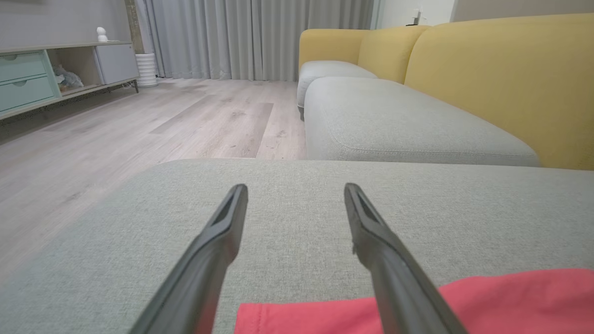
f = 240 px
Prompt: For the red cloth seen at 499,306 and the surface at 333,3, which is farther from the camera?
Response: surface at 333,3

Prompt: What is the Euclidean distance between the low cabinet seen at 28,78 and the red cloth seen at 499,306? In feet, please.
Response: 7.5

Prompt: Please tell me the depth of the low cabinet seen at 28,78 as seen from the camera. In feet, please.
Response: 4.6

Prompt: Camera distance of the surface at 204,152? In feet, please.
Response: 4.2

